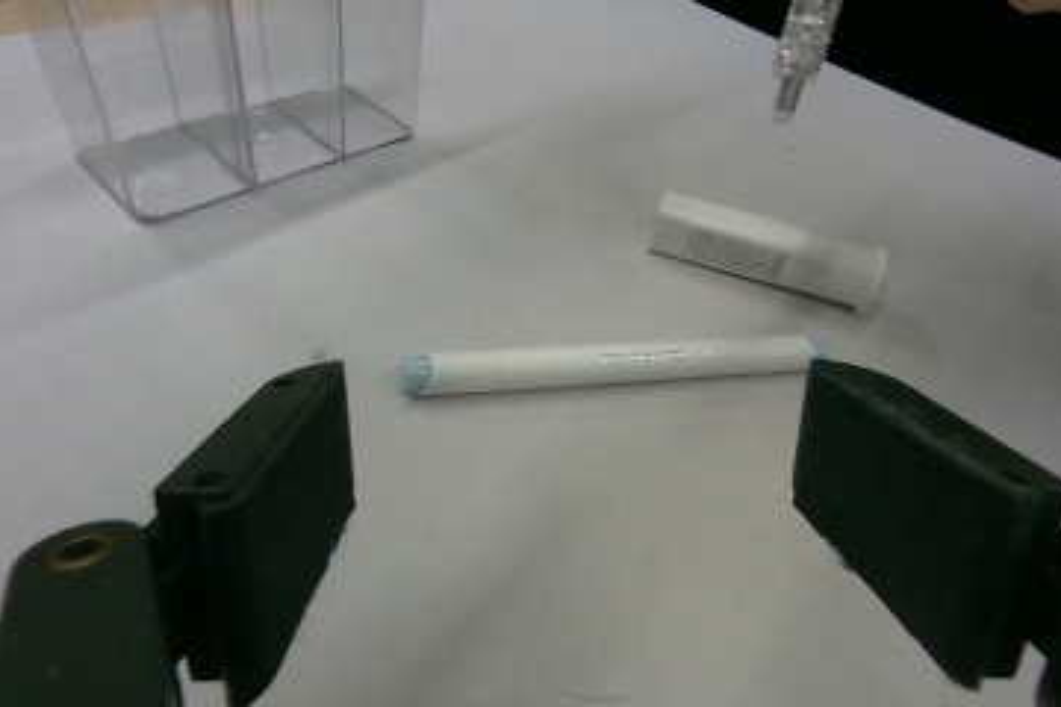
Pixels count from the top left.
Prompt: Can you estimate how far the tube at (764, 251) is from the marker at (608, 363)?
Response: My estimate is 91 mm.

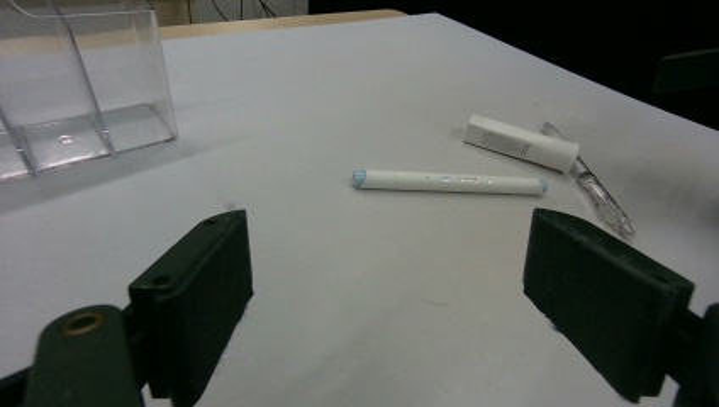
Prompt: Can you estimate how far the short white tube at (519, 144) is from the white marker at (450, 182)?
Response: My estimate is 88 mm.

